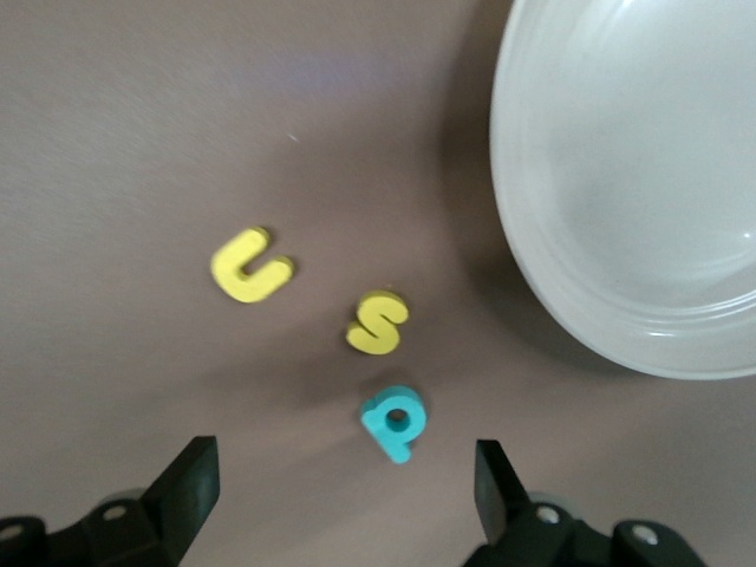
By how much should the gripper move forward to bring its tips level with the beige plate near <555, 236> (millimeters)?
~18 mm
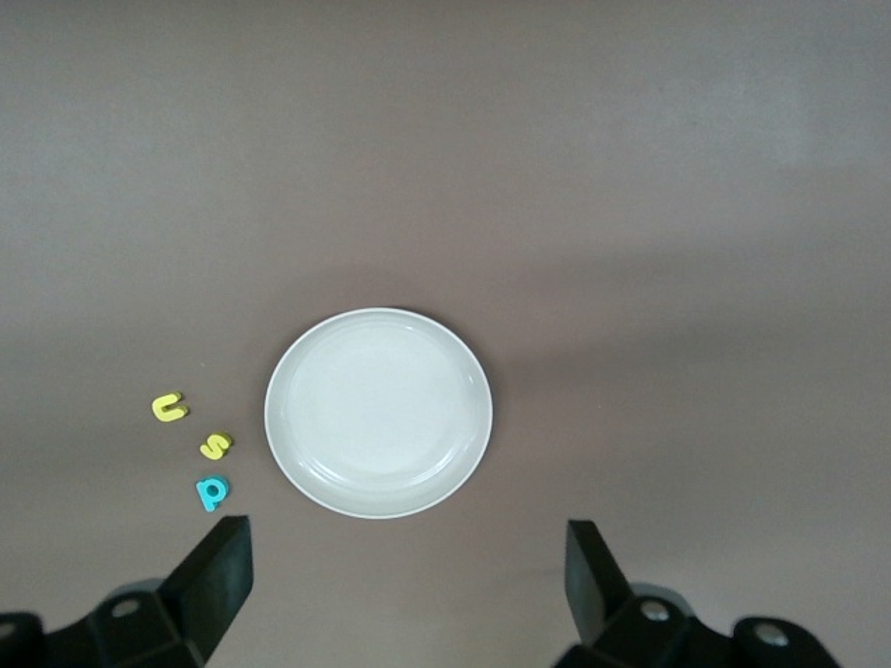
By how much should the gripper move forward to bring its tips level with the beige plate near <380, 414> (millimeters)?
~326 mm
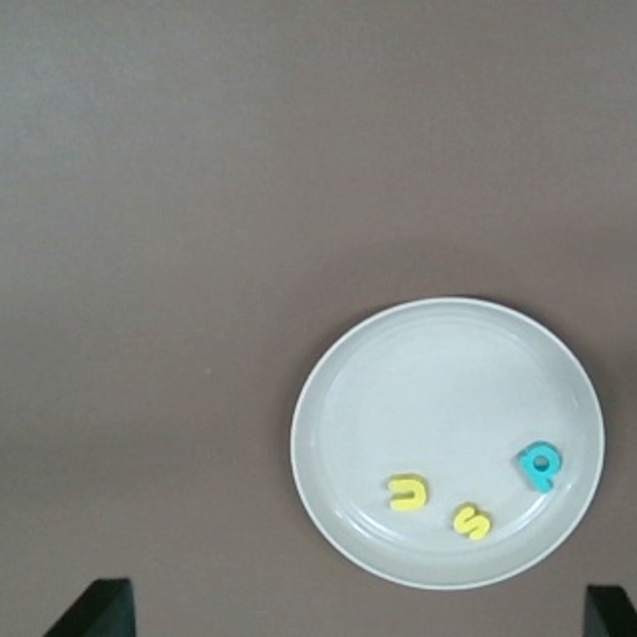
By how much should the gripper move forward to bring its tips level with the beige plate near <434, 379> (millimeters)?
~332 mm
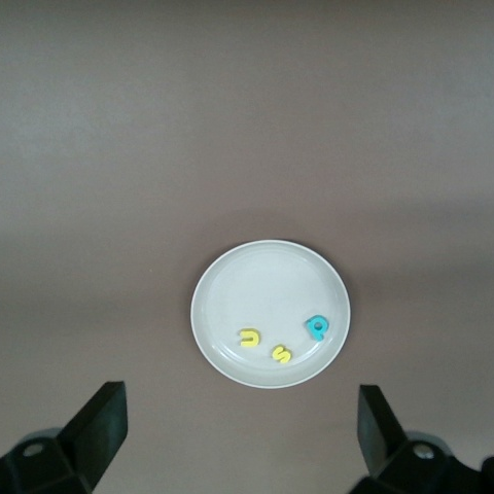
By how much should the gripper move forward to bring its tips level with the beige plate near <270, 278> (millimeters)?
~340 mm
